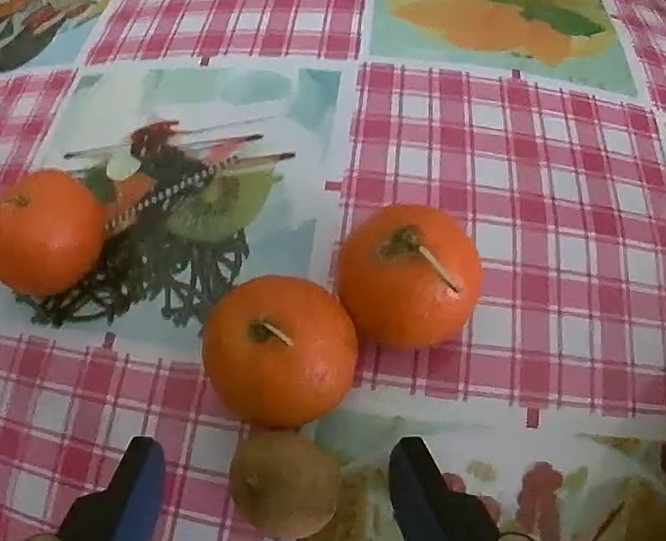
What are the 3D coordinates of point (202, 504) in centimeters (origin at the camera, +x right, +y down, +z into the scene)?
(-3.3, 6.1, 12.1)

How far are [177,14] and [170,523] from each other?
21.1cm

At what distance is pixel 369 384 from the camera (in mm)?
135

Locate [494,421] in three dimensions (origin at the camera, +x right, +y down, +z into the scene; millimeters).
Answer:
(44, 39, 129)

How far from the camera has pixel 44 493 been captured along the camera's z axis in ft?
0.398

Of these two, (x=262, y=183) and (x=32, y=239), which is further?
(x=262, y=183)

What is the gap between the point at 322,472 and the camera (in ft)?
0.353

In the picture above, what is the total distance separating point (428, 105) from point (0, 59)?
216 mm

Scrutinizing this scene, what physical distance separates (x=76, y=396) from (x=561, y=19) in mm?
247

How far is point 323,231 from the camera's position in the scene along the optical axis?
15.6 centimetres

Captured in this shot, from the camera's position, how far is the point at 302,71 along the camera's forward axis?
0.188 m

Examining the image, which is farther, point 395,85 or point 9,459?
point 395,85

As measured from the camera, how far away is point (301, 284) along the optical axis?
4.77 inches

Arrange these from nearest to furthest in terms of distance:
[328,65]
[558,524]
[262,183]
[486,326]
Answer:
[558,524] < [486,326] < [262,183] < [328,65]

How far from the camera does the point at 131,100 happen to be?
0.620 ft

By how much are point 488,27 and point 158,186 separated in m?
0.151

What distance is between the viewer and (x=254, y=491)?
10.4 cm

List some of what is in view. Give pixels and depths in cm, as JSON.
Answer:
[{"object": "kiwi", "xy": [285, 484], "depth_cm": 10.4}, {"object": "table", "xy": [511, 177], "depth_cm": 16.2}]
